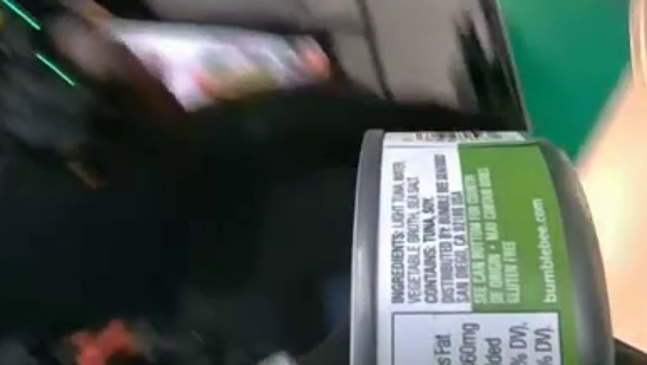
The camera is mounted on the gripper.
Query: which one is more distant the spot at <611, 360> or the spot at <366, 19>
Result: the spot at <366, 19>
Query: Identify the one closer to the camera: the spot at <410, 143> or the spot at <507, 30>.
Result: the spot at <410, 143>
Query: Is the spot at <418, 282> farther from the camera than the spot at <382, 72>?
Result: nope
Query: Please report the distance between the lens and the spot at <330, 360>. A rough figure will do.
Result: approximately 8 centimetres
